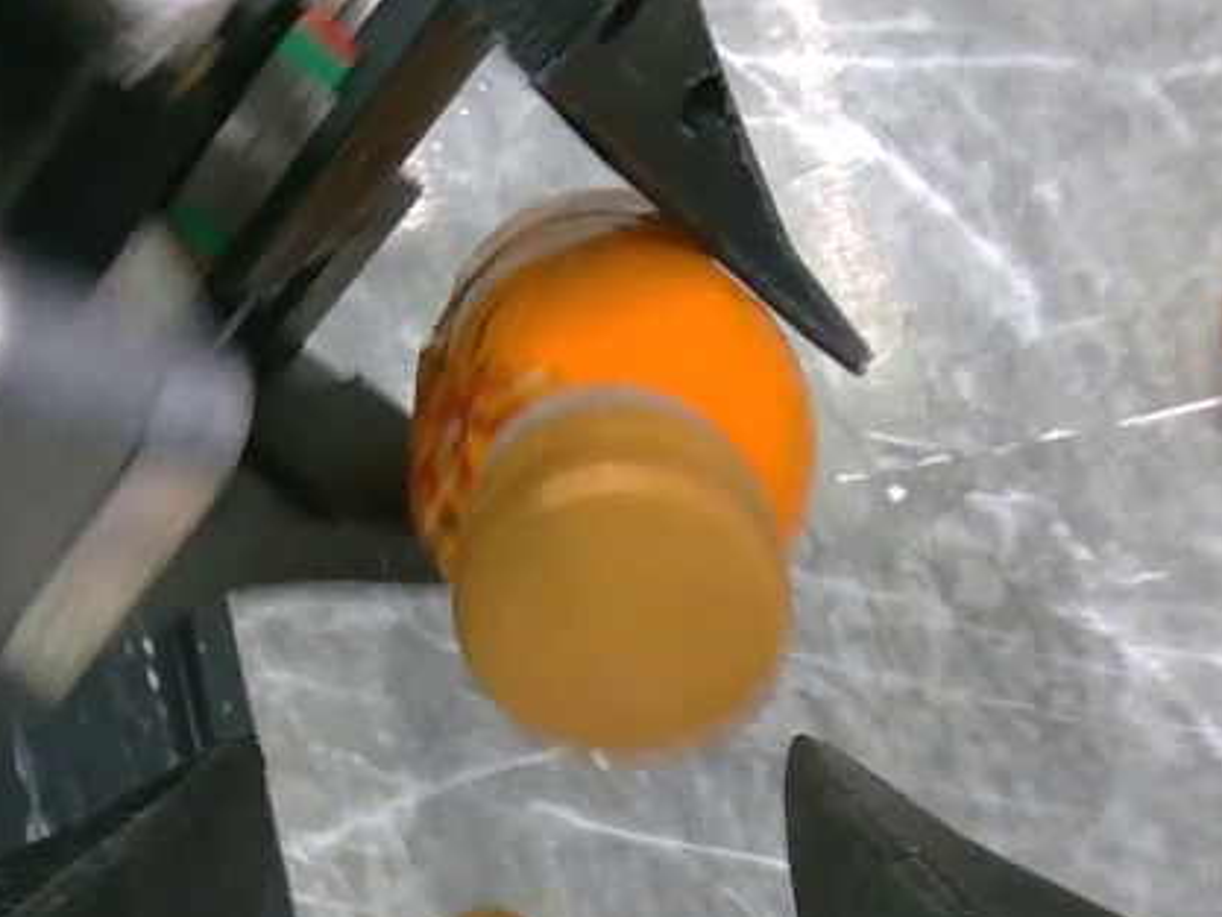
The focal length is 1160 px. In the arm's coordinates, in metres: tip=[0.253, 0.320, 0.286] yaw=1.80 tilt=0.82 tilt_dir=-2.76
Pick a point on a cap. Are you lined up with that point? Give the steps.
Cap: at (622, 569)
Spot straight below the gripper: (680, 619)
Gap right in the image ~ 0.014 m (measured parallel to the ground, though from here the point appears left of the landing spot)
Gap up in the image ~ 0.026 m
Image right, in the arm's axes = (cos(yaw), sin(yaw)) = (cos(1.80), sin(1.80)) = (-0.227, 0.974)
Image up, in the arm's axes = (-sin(yaw), cos(yaw)) = (-0.974, -0.227)
Move = gap right * image right + gap up * image up = 0.014 * (-0.227, 0.974) + 0.026 * (-0.974, -0.227) = (-0.029, 0.008) m
Goal = tip + move = (0.253, 0.320) + (-0.029, 0.008) = (0.224, 0.328) m
Distance to move = sqrt((-0.029)**2 + 0.008**2) = 0.030 m
Lined up (within 0.02 m)? 0.030 >= 0.02, so no
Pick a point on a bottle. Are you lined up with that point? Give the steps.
Bottle: at (611, 417)
Spot straight below the gripper: (680, 619)
Gap right in the image ~ 0.012 m (measured parallel to the ground, though from here the point appears left of the landing spot)
Gap up in the image ~ 0.044 m
Image right, in the arm's axes = (cos(yaw), sin(yaw)) = (cos(1.80), sin(1.80)) = (-0.227, 0.974)
Image up, in the arm's axes = (-sin(yaw), cos(yaw)) = (-0.974, -0.227)
Move = gap right * image right + gap up * image up = 0.012 * (-0.227, 0.974) + 0.044 * (-0.974, -0.227) = (-0.046, 0.002) m
Goal = tip + move = (0.253, 0.320) + (-0.046, 0.002) = (0.207, 0.322) m
Distance to move = sqrt((-0.046)**2 + 0.002**2) = 0.046 m
Lined up (within 0.02 m)? 0.046 >= 0.02, so no
